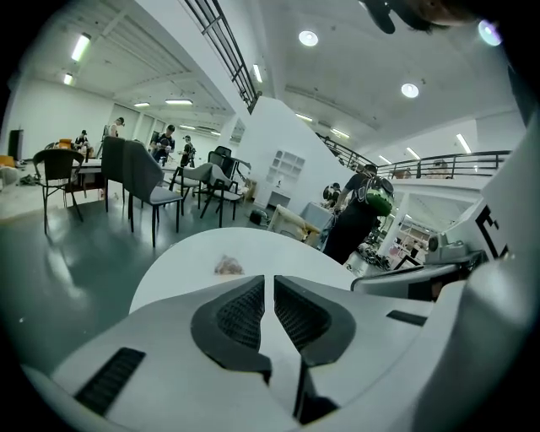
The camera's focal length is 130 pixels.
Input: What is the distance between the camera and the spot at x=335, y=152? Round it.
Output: Around 18 ft.
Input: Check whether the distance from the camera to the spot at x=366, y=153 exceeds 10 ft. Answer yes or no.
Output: Yes.
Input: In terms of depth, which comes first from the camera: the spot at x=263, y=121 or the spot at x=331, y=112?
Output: The spot at x=263, y=121.
